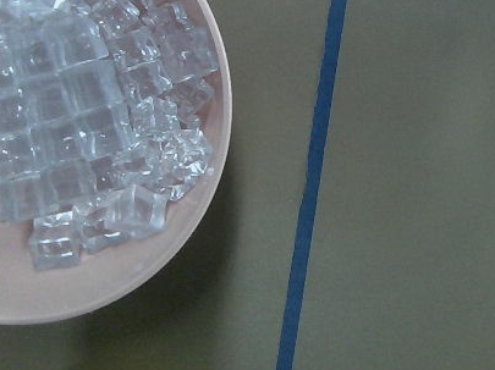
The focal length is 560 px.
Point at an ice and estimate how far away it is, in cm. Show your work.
Location: (55, 244)
Edge pixels: (48, 215), (59, 266)
Span in pixels = √((59 − 48)² + (266 − 215)²) = 52 px
Physical span ≈ 2.8 cm
Depth = focal length × physical span ÷ span in pixels = 560 × 2.8 ÷ 52 = 30.2 cm
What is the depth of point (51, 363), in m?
0.35
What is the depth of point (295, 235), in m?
0.35
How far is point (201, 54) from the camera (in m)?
0.29
